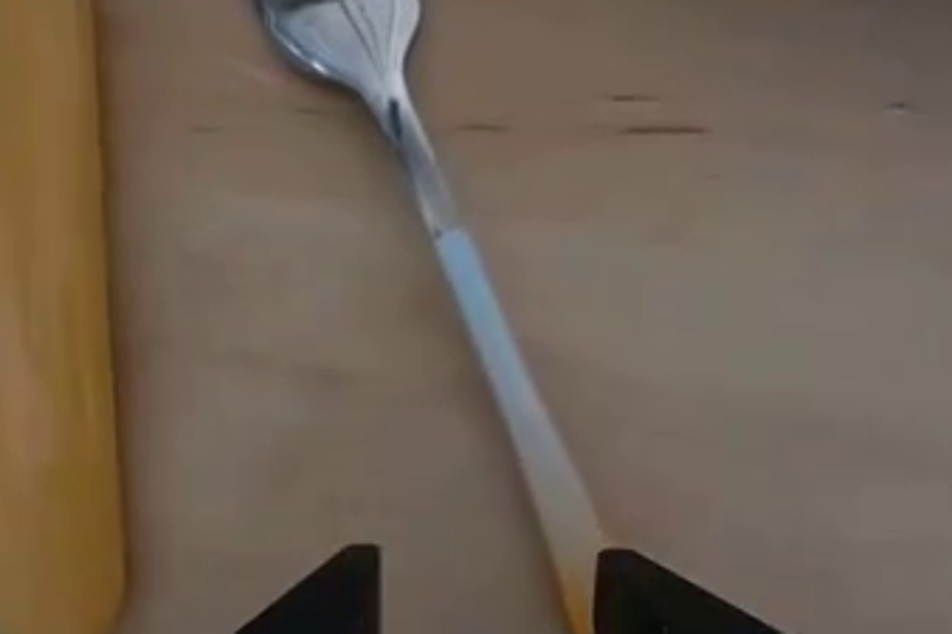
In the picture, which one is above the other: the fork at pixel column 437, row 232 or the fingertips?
the fork at pixel column 437, row 232

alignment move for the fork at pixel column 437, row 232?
0.007 meters to the left; 0.040 meters up

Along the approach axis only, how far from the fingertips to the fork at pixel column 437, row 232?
about 0.025 meters

